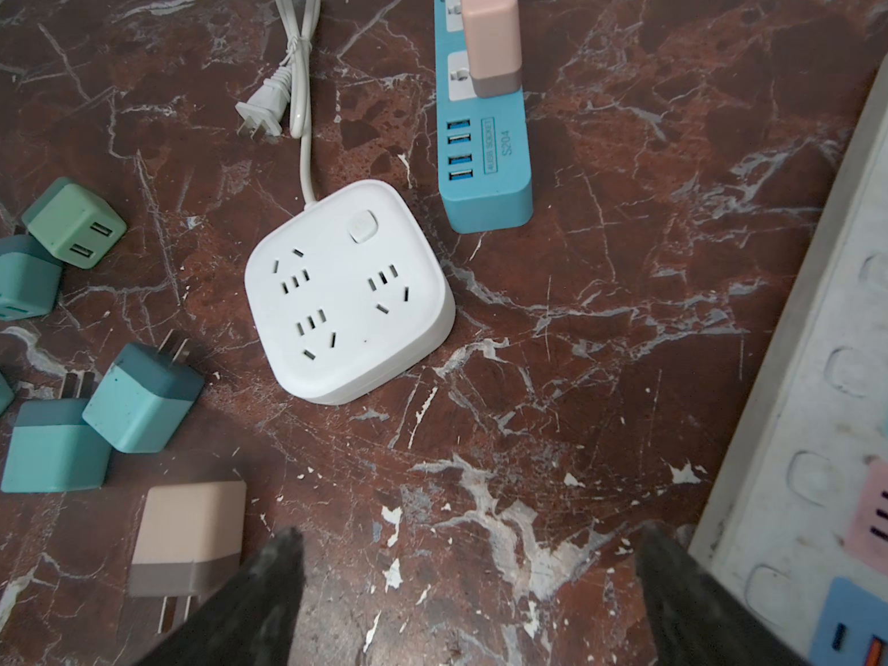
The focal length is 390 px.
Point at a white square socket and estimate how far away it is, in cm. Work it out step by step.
Pixel: (348, 290)
Edges: (260, 338), (432, 250)
Size in the image = sqrt((432 - 260)**2 + (338 - 250)**2) = 193 px
Actual size ~ 9.8 cm
Distance from the camera = focal length * actual size / size in the image = 390 * 9.8 / 193 = 19.8 cm
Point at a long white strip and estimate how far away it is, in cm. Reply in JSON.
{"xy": [881, 338], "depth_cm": 15.1}
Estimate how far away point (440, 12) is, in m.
0.24
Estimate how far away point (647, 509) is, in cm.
17.5
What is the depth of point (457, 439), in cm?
19.8
